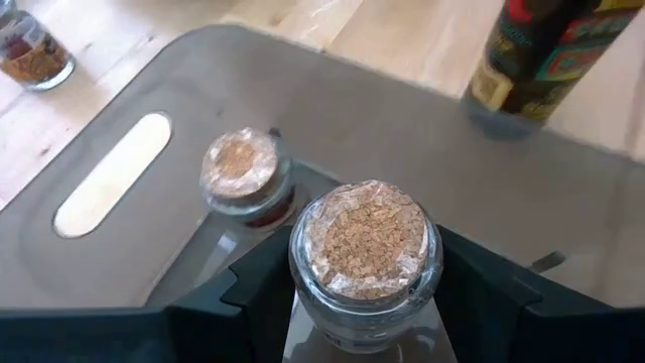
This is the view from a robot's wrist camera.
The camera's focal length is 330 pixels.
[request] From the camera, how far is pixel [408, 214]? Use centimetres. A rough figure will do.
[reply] 8
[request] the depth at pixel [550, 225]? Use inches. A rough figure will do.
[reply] 6
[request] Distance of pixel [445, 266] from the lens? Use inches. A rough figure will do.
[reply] 3
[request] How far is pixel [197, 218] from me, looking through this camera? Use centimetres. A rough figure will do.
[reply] 18
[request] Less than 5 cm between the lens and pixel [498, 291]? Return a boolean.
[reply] false
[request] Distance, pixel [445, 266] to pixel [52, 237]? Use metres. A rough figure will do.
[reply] 0.21
